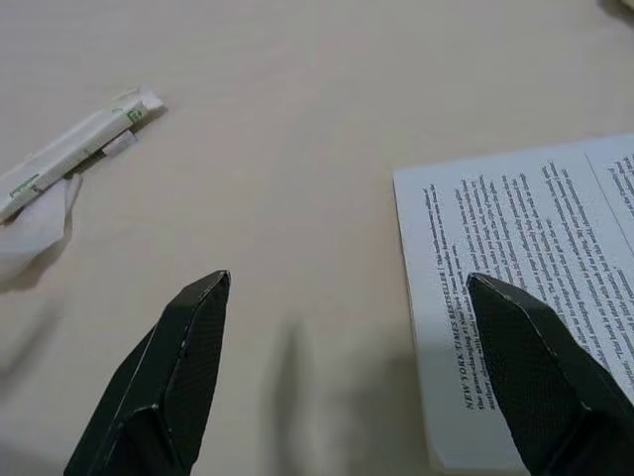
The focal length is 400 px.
Q1. The point at (46, 293) or the book @ (535, 268), farther from camera? Tell me briefly.
A1. The point at (46, 293), I'd say.

Q2. How long would a straight line from the book @ (535, 268) to the point at (431, 396) be? Tell me briefly.
A2. Straight line: 7.2 cm.

Q3. From the point at (377, 271), how far is the point at (46, 293)? Answer in a sentence.
A3. It comes to 19.7 cm.

Q4. Compute the depth of the point at (377, 271) in camera coordinates. Answer in a sentence.
A4. Its depth is about 20.0 cm.

Q5. As seen in the photo, which lies farther from the camera: the point at (75, 141) or the point at (17, 268)? Answer in a sentence.
A5. The farther one is the point at (75, 141).

